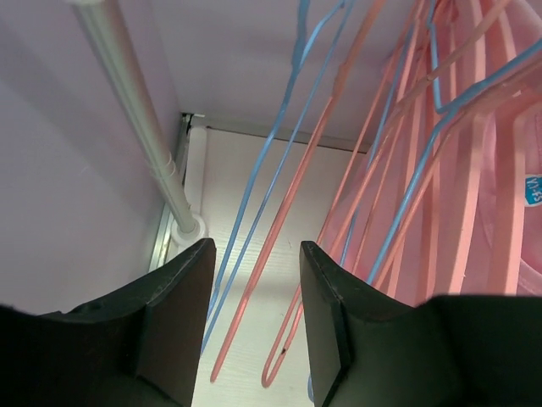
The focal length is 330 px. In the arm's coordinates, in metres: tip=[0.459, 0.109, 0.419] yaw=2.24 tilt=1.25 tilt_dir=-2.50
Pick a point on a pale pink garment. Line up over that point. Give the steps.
Pale pink garment: at (526, 25)
Where the gripper would land: (241, 310)
Offset right in the image ≈ 0.210 m
Offset up in the image ≈ 0.190 m
Image right, in the arm's axes = (cos(yaw), sin(yaw)) = (cos(2.24), sin(2.24)) = (-0.620, 0.784)
Image up, in the arm's axes = (-sin(yaw), cos(yaw)) = (-0.784, -0.620)
Move = offset right × image right + offset up × image up = 0.210 × (-0.620, 0.784) + 0.190 × (-0.784, -0.620) = (-0.279, 0.047) m
New position = tip + move = (0.459, 0.109) + (-0.279, 0.047) = (0.180, 0.156) m
Length of the move = √((-0.279)² + 0.047²) = 0.283 m
Lined up already (within 0.02 m)? 0.283 ≥ 0.02, so no
